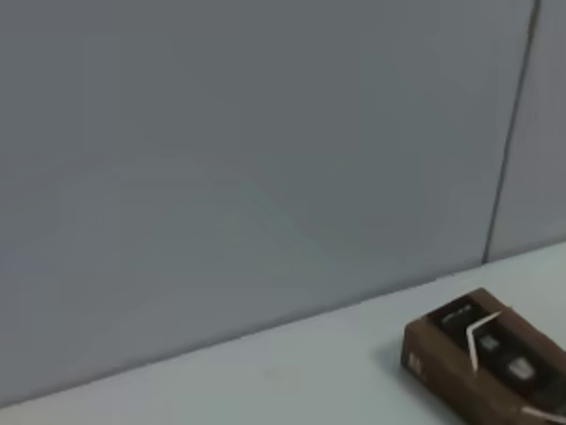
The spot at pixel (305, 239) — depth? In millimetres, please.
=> 683 mm, roughly.
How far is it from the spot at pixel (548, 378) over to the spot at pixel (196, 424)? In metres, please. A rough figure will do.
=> They're about 0.20 m apart.
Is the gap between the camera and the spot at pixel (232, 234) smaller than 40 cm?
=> No
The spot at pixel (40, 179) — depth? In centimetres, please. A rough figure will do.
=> 56 cm.
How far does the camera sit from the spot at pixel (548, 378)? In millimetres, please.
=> Roughly 651 mm.
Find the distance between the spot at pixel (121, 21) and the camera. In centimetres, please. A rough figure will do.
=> The depth is 53 cm.
